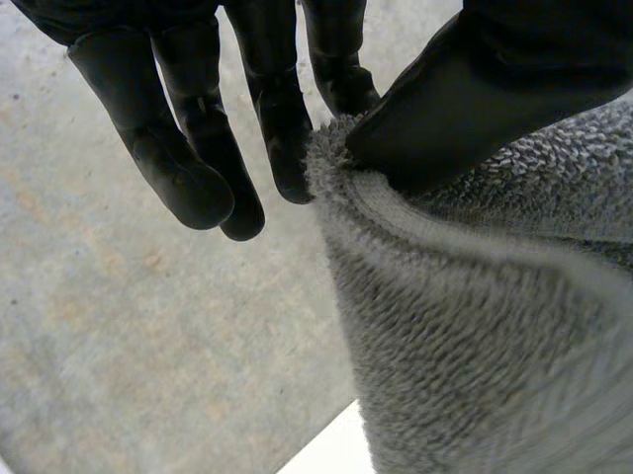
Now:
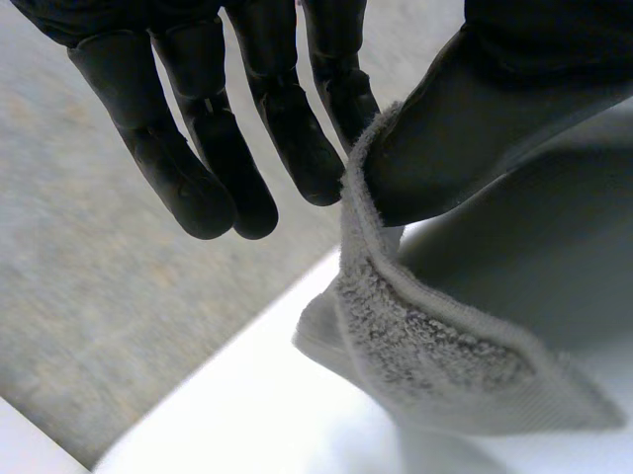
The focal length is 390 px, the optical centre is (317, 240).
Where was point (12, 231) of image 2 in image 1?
[91, 367]
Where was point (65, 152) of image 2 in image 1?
[143, 296]
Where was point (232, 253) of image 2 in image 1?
[280, 386]
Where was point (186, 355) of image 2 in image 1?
out of view
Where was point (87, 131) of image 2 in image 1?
[163, 278]
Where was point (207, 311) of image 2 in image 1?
[254, 444]
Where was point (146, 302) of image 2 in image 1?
[200, 435]
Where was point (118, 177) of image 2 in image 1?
[185, 317]
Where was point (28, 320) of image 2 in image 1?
[93, 452]
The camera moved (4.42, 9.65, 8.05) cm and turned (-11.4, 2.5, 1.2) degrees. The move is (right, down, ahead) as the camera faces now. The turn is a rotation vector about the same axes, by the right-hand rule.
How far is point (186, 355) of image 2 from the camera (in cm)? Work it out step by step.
Same point in image 1: out of view, so can't triangulate
Estimated depth ≈ 60.0 cm
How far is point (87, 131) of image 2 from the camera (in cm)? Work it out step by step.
Same point in image 1: (163, 278)
Lens distortion: small
Corrected for the turn = (163, 278) rotated by (11.4, -2.5, -1.2) degrees = (143, 204)
Disparity in y = 204 − 131 = 73 px
Pixels from centre = 204 − 240 = -36 px
Depth = (focal length × move down − pixels from centre × move ahead) ÷ disparity = (390 × 9.65 − (-36) × 8.05) ÷ 73 = (3763.5 − (-289.8)) ÷ 73 = 4053.3 ÷ 73 = 55.5 cm
